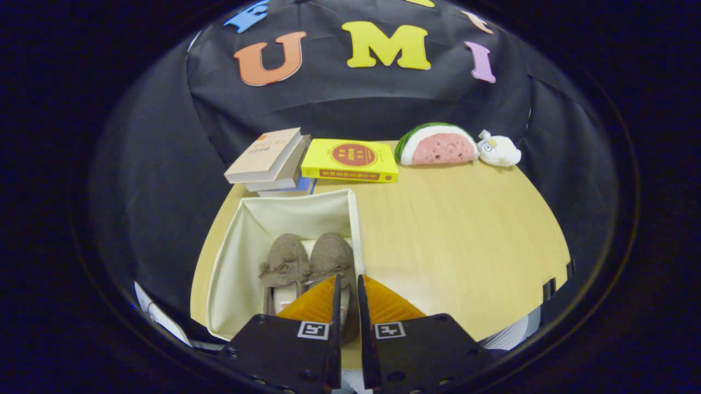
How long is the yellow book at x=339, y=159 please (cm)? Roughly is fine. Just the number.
27

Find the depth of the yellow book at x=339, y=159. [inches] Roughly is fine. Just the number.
19

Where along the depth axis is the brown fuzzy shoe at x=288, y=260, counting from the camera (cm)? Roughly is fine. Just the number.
25

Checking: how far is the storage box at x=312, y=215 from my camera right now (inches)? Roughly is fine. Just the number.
11

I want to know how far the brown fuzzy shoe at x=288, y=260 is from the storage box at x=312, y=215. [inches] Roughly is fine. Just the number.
4

